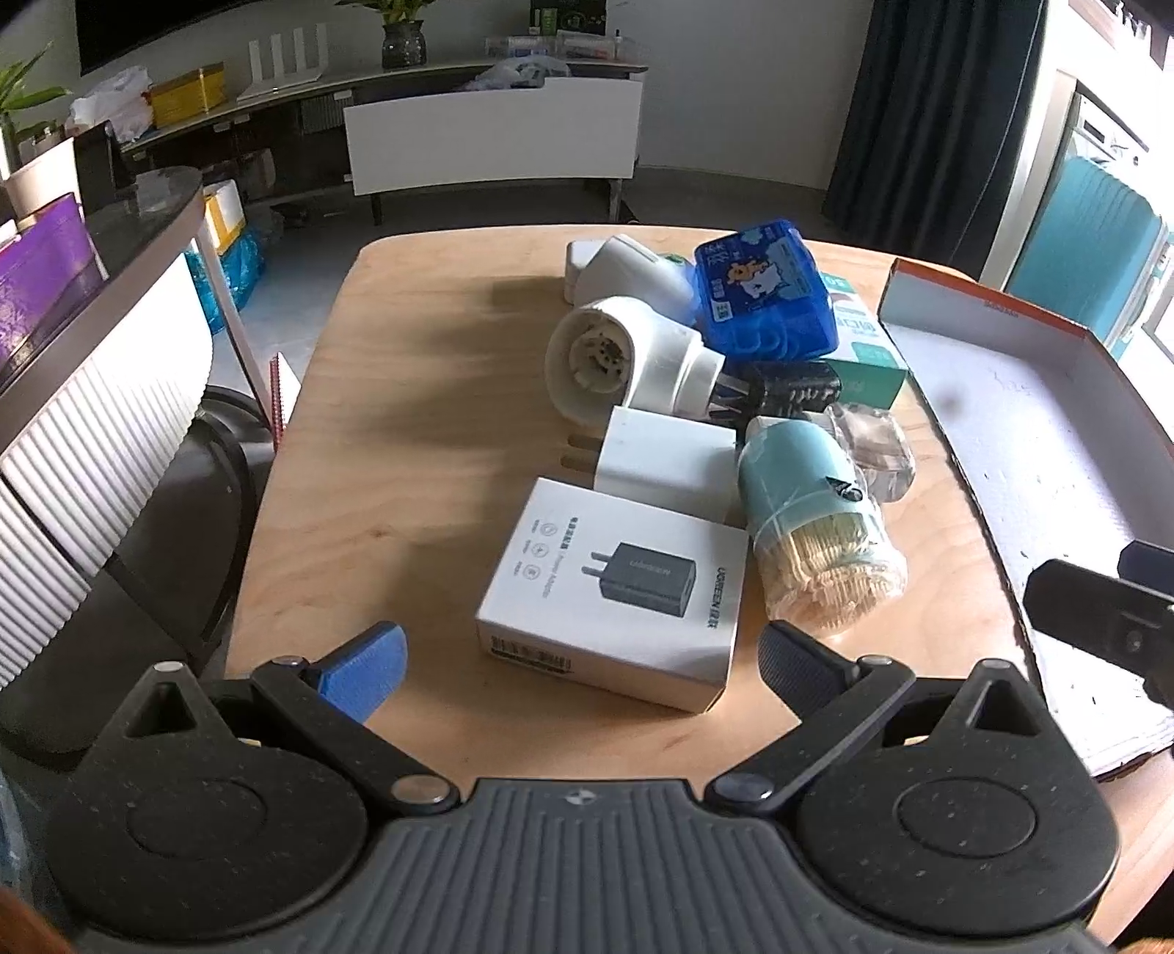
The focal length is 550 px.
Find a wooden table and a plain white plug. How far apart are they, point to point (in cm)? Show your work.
Wooden table: pixel (411, 470), depth ~ 21.9 cm
Plain white plug: pixel (665, 460), depth ~ 19.4 cm
Offset across the image ~ 10.0 cm
Depth offset = 21.9 - 19.4 = 2.5 cm
Total distance = sqrt(offset across the image**2 + depth offset**2) = sqrt(10.0**2 + 2.5**2) = 10.3 cm
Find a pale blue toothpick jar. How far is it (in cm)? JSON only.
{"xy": [800, 514], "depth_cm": 16.3}
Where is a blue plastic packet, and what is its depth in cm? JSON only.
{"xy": [765, 294], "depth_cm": 22.2}
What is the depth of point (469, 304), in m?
0.304
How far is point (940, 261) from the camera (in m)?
0.999
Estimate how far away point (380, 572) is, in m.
0.187
